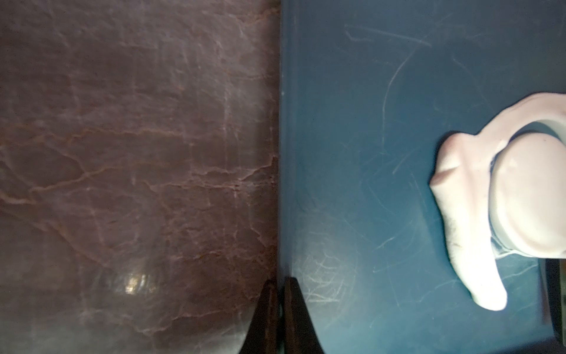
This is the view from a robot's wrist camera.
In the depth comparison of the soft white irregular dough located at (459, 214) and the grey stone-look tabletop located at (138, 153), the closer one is the grey stone-look tabletop.
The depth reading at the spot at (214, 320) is 0.094 m.
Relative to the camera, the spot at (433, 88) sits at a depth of 0.105 m.
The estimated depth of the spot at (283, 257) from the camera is 0.097 m.
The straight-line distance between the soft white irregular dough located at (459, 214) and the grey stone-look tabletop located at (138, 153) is 0.161 m.
